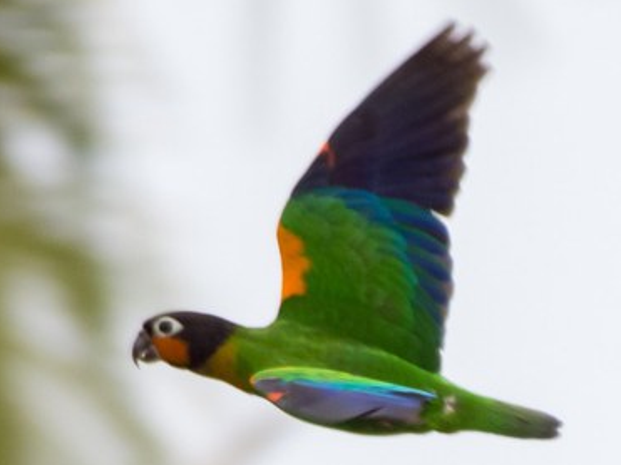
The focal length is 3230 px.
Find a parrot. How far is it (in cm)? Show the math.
Location: (364, 271)
Opposite edges: (310, 422), (454, 24)
Apparent size = sqrt((454 - 310)**2 + (422 - 24)**2) = 423 px
True size ~ 22.0 cm
Distance from the camera = focal length * true size / apparent size = 3230 * 22.0 / 423 = 168.0 cm
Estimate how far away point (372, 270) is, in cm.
173.6
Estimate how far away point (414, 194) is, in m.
1.688
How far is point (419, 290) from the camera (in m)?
1.663
